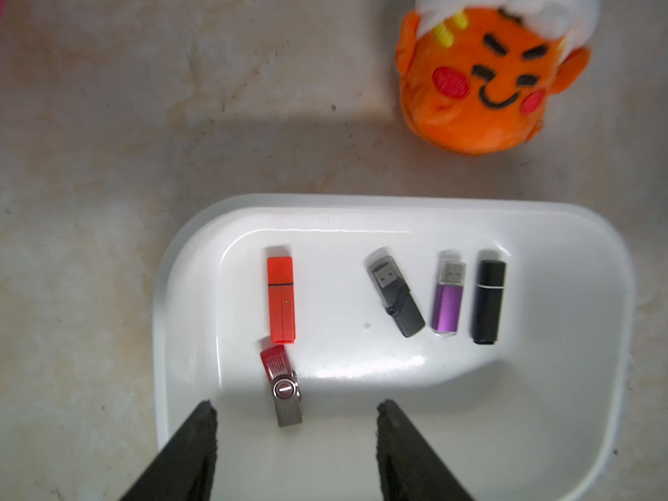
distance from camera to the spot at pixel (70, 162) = 17.3 centimeters
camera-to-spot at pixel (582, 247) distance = 17.9 centimeters
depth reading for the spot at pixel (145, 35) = 17.4 centimeters
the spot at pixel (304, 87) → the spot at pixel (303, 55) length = 1.9 centimeters
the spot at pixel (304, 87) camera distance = 19.4 centimeters
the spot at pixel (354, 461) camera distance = 19.4 centimeters
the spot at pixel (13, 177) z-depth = 16.8 centimeters
